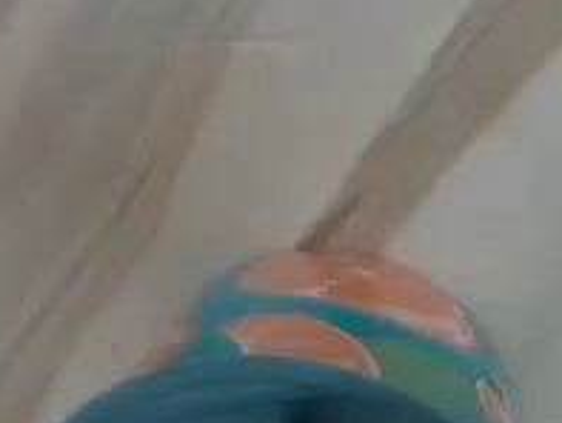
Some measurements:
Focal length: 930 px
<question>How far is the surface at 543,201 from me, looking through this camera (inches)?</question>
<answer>5.7</answer>
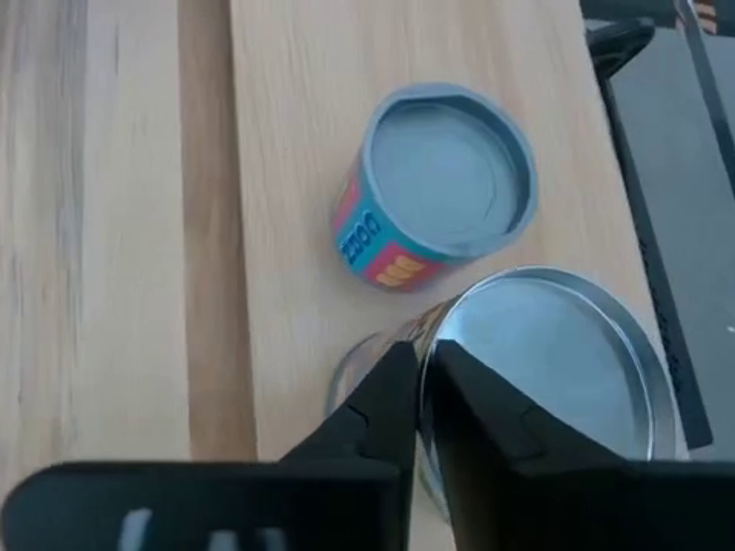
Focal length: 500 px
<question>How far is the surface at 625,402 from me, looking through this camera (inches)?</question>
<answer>4.6</answer>
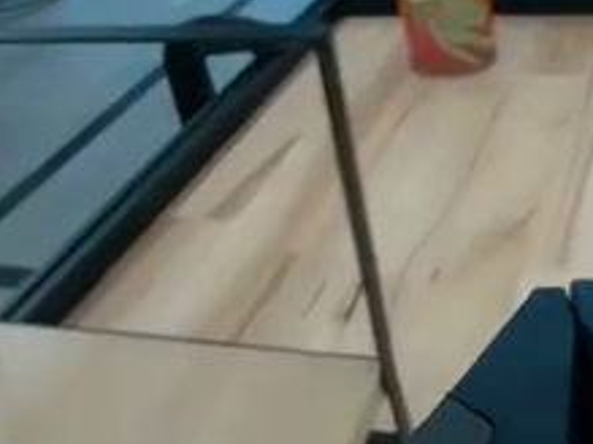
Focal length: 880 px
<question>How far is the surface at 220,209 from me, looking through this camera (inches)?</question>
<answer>21.0</answer>
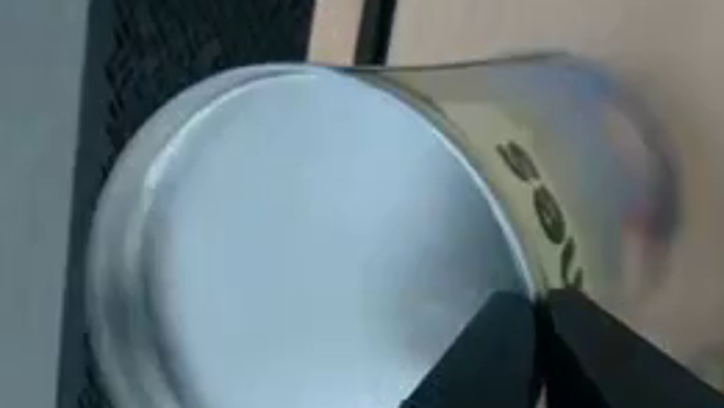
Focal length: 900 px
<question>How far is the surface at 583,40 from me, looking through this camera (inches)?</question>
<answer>9.7</answer>
